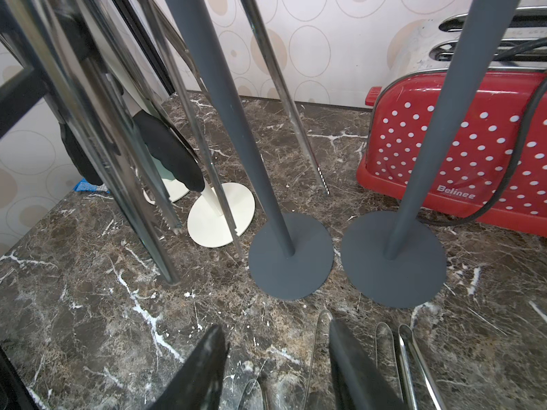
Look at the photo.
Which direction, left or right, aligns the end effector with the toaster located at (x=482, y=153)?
right
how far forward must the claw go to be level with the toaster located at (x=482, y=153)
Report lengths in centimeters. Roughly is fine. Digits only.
19
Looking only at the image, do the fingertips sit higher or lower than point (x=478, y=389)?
higher
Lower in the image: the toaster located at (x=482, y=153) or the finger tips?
the finger tips
